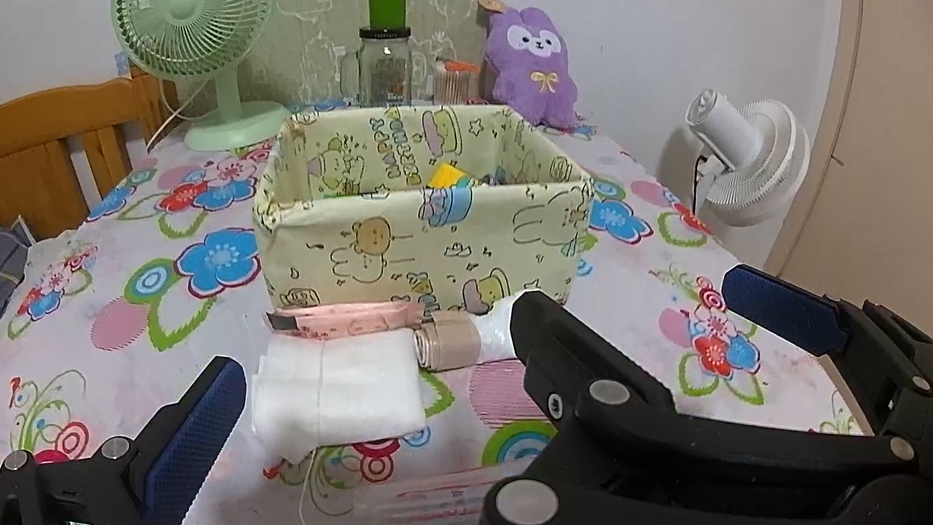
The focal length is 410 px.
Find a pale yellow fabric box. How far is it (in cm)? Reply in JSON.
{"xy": [424, 243], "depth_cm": 22.4}
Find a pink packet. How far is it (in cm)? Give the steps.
Position in the image: (342, 319)
Opposite edges: (272, 326), (423, 316)
Span in the image = sqrt((423 - 272)^2 + (326 - 316)^2) = 151 px
Physical span ≈ 9.0 cm
Distance from the camera = focal length * physical span / span in the image = 410 * 9.0 / 151 = 24.4 cm
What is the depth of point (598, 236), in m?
0.352
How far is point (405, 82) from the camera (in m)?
0.547
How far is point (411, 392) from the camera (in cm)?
20.2
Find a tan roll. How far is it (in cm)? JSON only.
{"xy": [445, 343], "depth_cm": 22.6}
